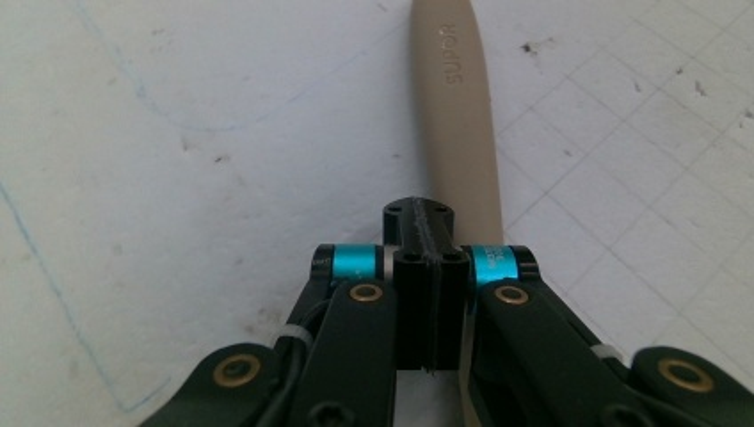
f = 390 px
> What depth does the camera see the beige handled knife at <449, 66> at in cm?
13.0
